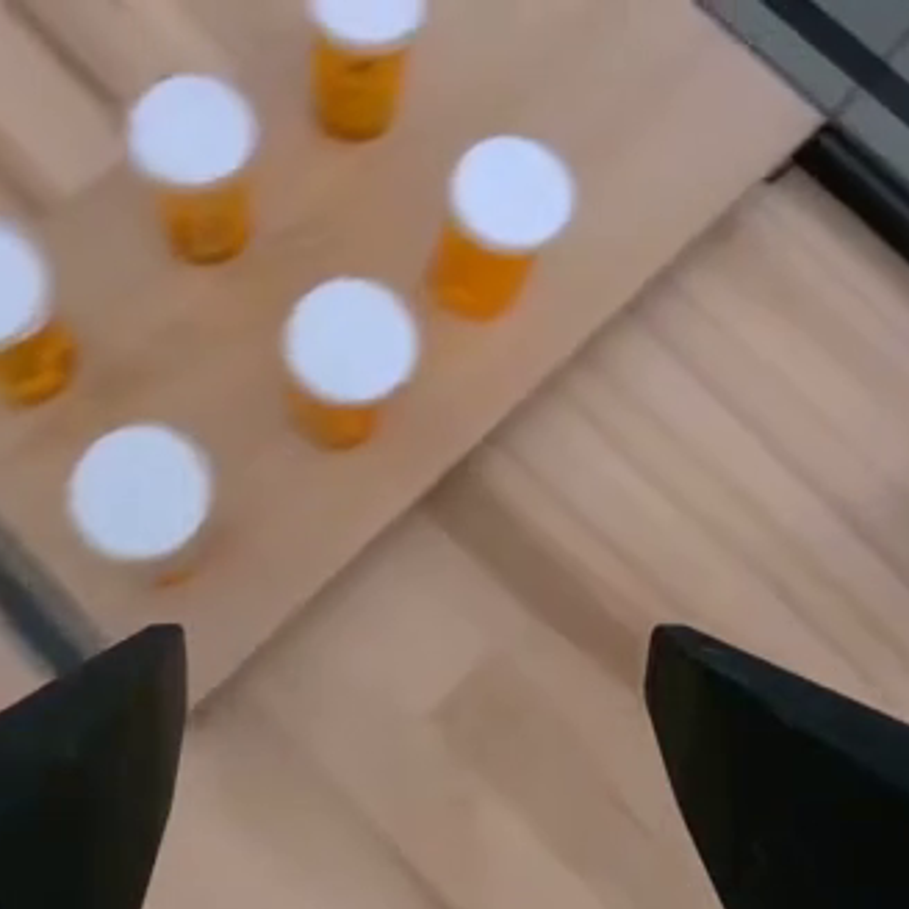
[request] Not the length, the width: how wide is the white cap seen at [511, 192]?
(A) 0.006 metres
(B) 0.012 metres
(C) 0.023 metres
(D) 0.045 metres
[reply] D
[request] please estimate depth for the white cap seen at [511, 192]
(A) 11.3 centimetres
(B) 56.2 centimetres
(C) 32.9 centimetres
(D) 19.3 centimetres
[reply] C
